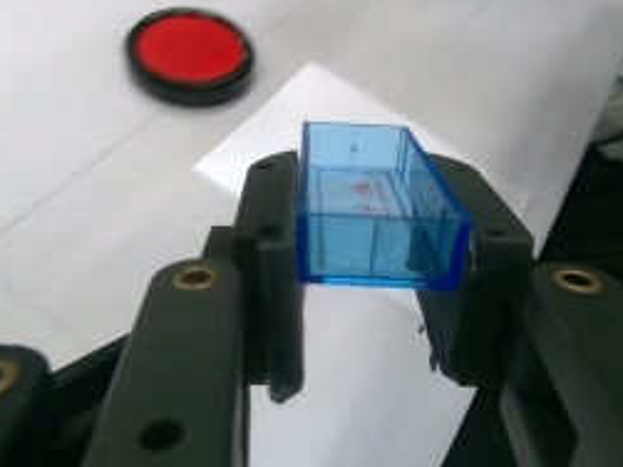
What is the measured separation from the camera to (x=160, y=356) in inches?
2.44

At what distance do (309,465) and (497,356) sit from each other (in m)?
0.124

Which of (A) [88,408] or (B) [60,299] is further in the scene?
(B) [60,299]

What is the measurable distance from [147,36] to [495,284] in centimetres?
26.3

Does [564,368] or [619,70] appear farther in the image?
[619,70]

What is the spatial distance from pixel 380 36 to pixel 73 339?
0.854 feet

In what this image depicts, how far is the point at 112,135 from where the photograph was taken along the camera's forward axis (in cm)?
26.6

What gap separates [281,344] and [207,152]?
197 millimetres

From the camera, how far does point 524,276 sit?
0.088m

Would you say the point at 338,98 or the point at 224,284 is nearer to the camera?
the point at 224,284

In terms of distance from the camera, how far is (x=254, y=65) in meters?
0.297

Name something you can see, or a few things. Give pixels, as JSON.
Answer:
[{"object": "clear blue open-topped stamp cap", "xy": [378, 217]}]

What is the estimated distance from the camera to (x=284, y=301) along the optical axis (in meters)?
0.086

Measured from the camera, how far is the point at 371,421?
20.7 cm

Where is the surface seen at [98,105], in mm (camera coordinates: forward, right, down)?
(276, -108, -65)

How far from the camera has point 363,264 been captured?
90 mm

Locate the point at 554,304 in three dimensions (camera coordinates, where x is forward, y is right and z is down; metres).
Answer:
(0.073, 0.034, 0.010)

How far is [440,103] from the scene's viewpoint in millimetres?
323
